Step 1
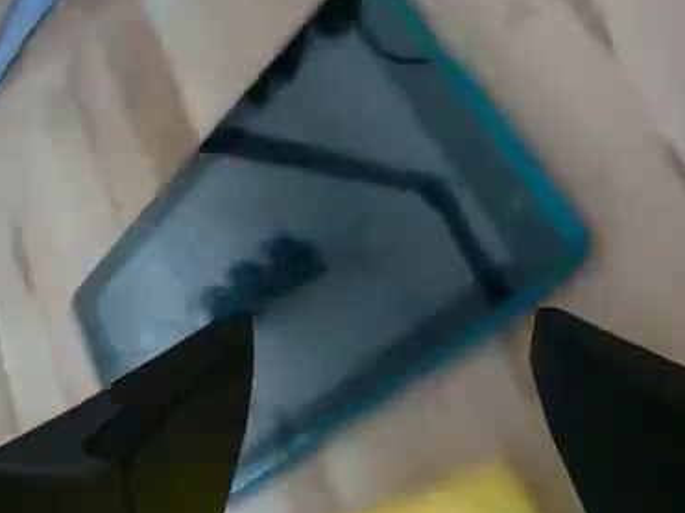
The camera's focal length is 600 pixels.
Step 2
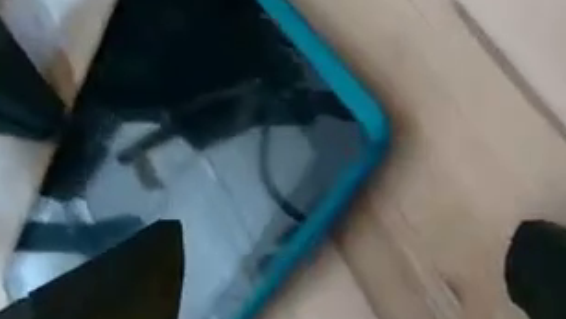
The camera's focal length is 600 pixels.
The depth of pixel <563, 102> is 89 mm.
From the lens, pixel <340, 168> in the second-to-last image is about 179 mm away.
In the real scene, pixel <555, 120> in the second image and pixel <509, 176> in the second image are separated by 11 mm, point to point.
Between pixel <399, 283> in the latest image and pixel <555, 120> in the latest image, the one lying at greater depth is pixel <399, 283> in the latest image.
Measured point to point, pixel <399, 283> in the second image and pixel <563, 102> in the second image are 44 mm apart.
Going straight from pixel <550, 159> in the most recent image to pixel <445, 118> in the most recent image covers 20 mm.
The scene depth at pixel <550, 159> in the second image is 91 mm.
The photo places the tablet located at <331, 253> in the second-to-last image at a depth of 181 mm.
